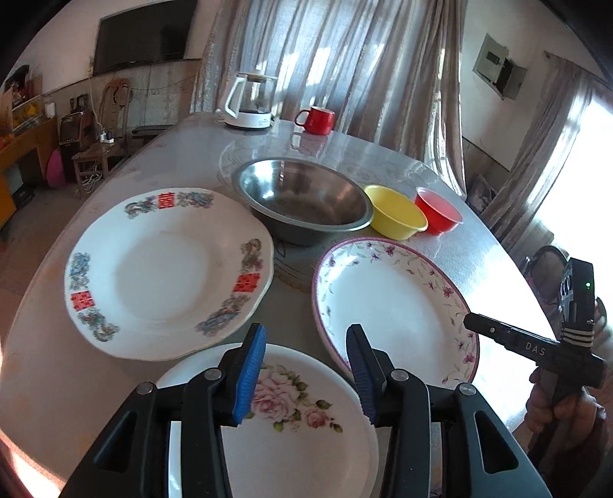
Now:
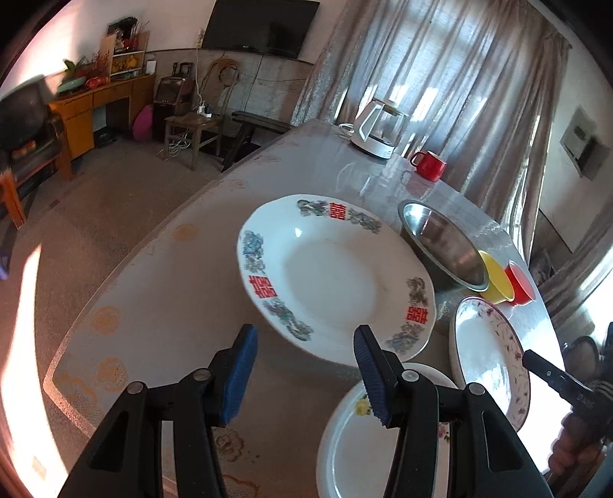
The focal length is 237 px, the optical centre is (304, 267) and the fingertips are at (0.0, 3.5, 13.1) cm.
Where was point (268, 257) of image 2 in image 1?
[93, 271]
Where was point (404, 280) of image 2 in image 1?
[239, 247]
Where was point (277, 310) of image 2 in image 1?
[90, 318]
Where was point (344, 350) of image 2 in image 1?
[150, 344]
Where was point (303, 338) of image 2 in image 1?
[105, 339]
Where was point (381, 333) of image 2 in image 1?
[198, 316]
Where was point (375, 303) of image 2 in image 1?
[205, 283]
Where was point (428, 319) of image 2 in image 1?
[258, 284]
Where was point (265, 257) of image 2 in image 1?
[90, 272]
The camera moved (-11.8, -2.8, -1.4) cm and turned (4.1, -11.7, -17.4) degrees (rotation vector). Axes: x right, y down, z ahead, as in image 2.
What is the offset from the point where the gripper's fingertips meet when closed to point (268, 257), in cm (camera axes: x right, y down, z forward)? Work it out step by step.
Match in image 1: (93, 271)
Lens distortion: too large to triangulate
Estimated depth: about 20.0 cm
Right of the camera = (x - centre x) * depth / focal length = (268 - 304) * 20.0 / 237 = -3.0 cm
Down from the camera = (y - centre y) * depth / focal length = (257 - 267) * 20.0 / 237 = -0.8 cm
Offset = (right, down, depth) - fingertips = (-3.0, -0.8, 20.0) - (0.0, 3.5, 13.1) = (-3.0, -4.3, 6.9) cm
Between the fingers? no
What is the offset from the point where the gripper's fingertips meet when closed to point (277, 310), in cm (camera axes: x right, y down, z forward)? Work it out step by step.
Match in image 1: (90, 318)
Lens distortion: too large to triangulate
Estimated depth: about 15.9 cm
Right of the camera = (x - centre x) * depth / focal length = (277 - 304) * 15.9 / 237 = -1.8 cm
Down from the camera = (y - centre y) * depth / focal length = (310 - 267) * 15.9 / 237 = 2.9 cm
Offset = (right, down, depth) - fingertips = (-1.8, 2.9, 15.9) - (0.0, 3.5, 13.1) = (-1.8, -0.6, 2.8) cm
Between the fingers? no
